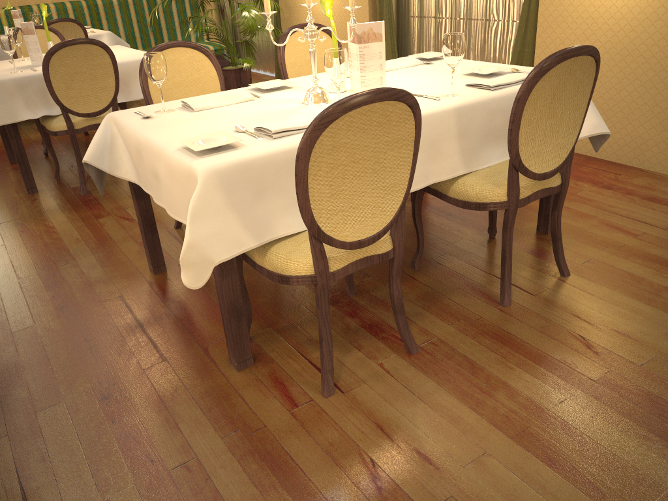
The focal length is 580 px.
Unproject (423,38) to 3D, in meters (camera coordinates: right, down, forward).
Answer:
(0.77, -1.82, 4.96)

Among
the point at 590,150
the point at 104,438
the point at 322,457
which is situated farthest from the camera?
the point at 590,150

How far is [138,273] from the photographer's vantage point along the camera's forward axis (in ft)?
8.99

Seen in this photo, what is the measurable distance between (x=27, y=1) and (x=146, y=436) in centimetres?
716

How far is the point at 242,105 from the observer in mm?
2367

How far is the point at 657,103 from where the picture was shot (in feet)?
10.9

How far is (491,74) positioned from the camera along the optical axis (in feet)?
8.48

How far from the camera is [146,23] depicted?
7744mm

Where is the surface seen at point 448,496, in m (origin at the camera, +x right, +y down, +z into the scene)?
(0.30, 0.64, 1.50)

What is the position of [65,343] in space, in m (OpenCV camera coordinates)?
(-1.05, 0.36, 2.25)

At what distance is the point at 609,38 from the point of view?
343 centimetres

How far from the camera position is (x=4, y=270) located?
2.87m

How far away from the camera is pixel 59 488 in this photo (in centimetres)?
161

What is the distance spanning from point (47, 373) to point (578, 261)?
7.20 ft

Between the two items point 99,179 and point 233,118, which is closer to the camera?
point 233,118

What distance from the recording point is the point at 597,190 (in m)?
3.26

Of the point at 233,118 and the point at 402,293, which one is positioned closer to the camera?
the point at 233,118

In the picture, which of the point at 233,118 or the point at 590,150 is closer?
the point at 233,118

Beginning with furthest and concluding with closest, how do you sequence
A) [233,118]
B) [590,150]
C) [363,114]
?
[590,150] > [233,118] > [363,114]

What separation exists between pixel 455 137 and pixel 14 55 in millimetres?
4144

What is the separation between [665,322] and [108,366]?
203 cm

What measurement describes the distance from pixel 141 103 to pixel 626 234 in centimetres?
526

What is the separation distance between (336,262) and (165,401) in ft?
2.45
